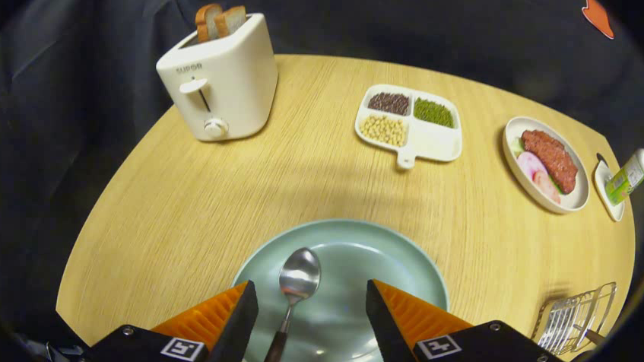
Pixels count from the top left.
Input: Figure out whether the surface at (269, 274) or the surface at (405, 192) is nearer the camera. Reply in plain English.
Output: Going with the surface at (269, 274).
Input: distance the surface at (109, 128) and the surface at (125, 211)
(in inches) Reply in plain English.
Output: approx 24.5 in
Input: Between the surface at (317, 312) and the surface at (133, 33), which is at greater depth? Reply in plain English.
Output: The surface at (133, 33) is the more distant one.
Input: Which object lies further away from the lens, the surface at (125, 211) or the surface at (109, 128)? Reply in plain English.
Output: The surface at (109, 128) is farther.
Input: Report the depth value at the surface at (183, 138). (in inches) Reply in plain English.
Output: The surface at (183, 138) sits about 15.8 in away.
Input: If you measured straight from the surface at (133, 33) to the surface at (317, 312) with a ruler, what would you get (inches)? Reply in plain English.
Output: I get 38.8 in.
